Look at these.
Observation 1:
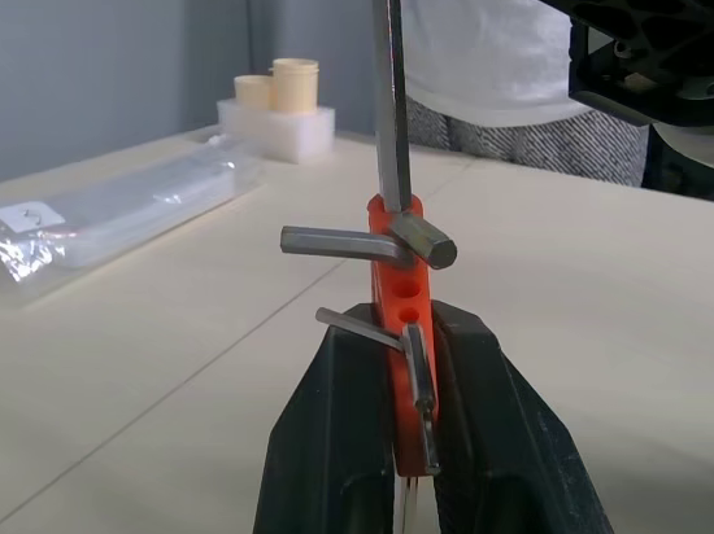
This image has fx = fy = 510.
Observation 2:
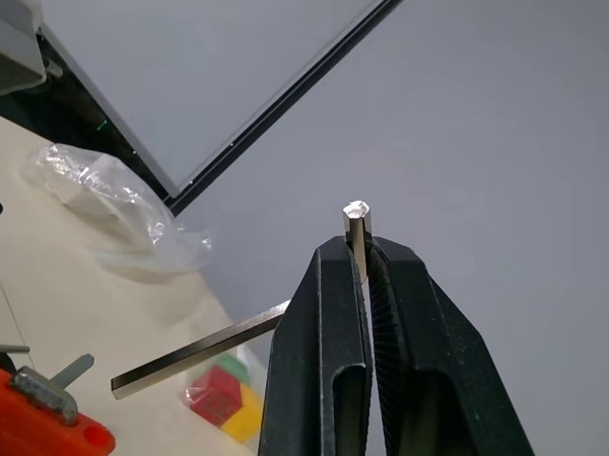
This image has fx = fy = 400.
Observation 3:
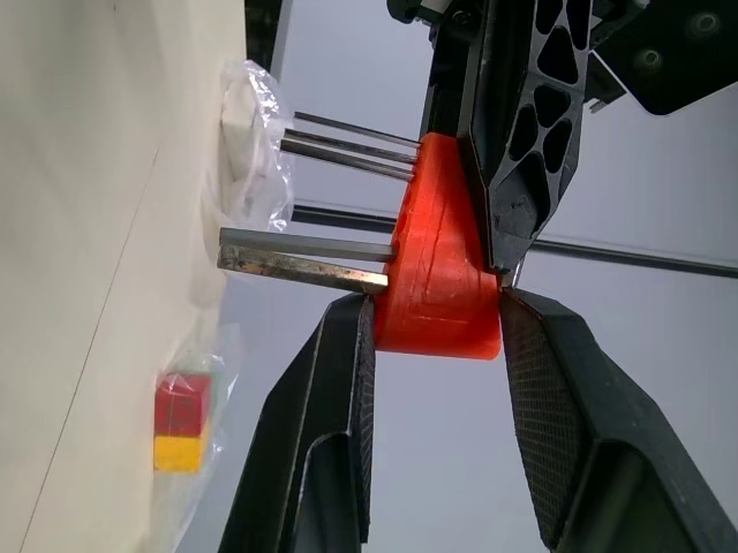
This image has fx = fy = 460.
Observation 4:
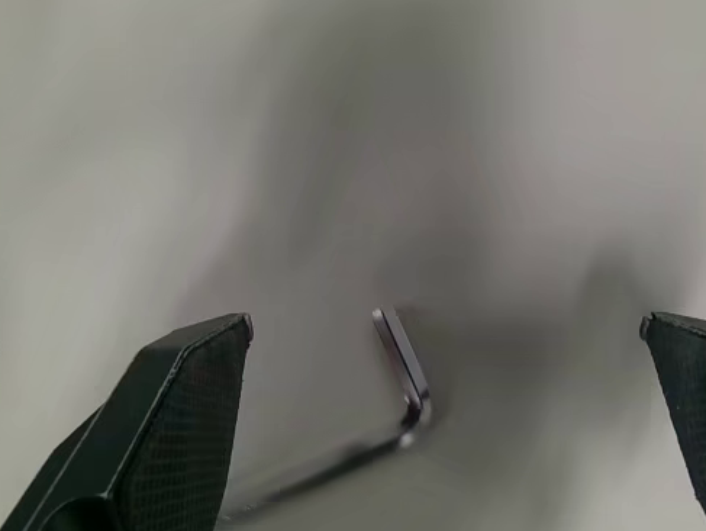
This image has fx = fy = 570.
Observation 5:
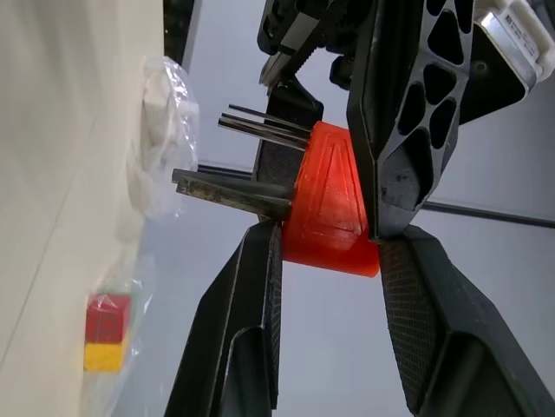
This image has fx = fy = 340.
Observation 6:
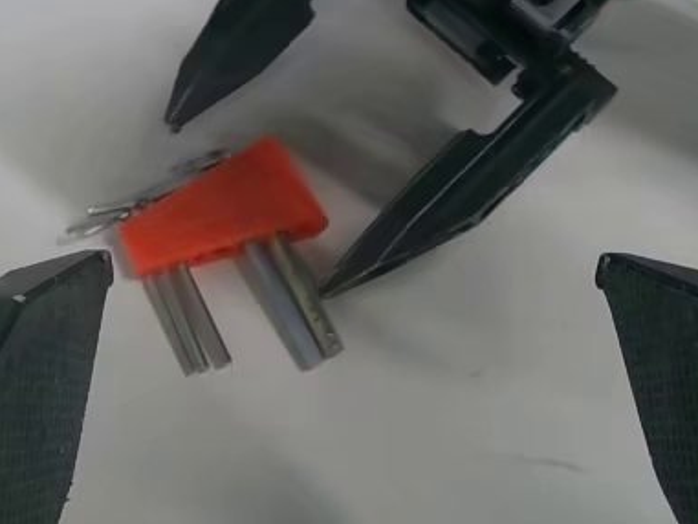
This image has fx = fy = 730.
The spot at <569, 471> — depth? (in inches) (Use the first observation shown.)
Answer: 2.4
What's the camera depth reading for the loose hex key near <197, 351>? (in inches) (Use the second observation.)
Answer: 4.1
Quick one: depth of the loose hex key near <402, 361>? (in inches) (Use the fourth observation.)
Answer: 4.4
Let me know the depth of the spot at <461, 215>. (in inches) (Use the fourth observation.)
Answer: 4.5
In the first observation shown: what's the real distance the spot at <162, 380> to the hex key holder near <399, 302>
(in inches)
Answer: 9.2
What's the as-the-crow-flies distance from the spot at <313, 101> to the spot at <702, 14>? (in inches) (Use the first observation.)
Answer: 23.5
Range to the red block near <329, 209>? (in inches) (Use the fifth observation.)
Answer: 3.6
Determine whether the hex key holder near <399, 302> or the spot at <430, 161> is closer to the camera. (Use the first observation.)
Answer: hex key holder near <399, 302>
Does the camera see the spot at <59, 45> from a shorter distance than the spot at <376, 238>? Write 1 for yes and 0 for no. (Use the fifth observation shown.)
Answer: 0
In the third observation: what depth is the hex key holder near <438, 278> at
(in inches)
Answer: 3.7
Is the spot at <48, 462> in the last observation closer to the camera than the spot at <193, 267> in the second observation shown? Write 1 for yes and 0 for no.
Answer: 1
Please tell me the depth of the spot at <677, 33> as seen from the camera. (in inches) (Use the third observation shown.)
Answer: 5.4
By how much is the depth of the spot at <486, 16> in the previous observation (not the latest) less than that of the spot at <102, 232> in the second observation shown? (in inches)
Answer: 15.3
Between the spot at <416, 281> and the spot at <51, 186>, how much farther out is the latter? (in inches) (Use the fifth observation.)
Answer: 6.7
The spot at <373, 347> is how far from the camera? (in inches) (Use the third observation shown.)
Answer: 3.6
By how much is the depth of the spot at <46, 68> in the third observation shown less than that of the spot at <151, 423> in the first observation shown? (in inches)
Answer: 2.8
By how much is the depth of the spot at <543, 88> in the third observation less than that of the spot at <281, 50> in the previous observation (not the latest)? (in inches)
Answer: 1.3
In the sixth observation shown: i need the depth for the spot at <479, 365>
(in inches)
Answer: 6.3
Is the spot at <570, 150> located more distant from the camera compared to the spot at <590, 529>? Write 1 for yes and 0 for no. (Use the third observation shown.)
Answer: 1
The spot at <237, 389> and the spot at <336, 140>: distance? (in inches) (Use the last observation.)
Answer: 3.0
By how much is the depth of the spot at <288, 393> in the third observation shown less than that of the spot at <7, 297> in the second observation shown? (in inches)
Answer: 9.5
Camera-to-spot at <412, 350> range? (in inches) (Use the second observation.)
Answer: 2.4
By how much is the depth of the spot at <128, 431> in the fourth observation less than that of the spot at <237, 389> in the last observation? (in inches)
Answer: 3.9
